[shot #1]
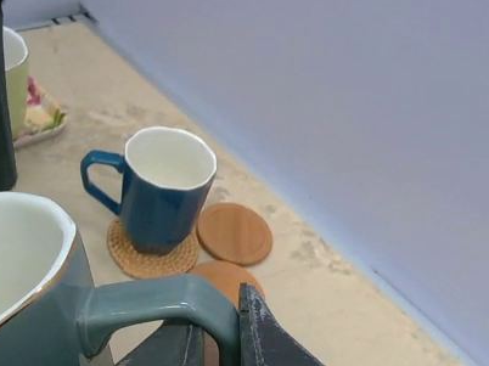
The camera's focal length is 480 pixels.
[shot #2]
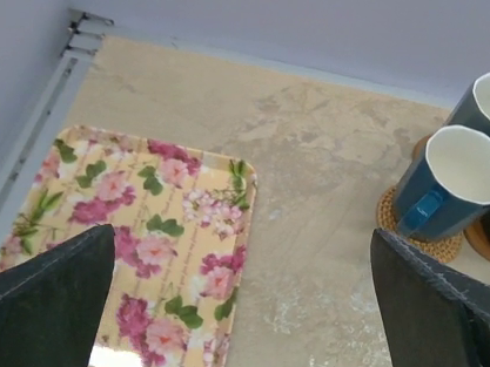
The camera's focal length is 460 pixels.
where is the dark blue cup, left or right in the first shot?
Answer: Left.
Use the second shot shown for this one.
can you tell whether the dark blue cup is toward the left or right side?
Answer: Right.
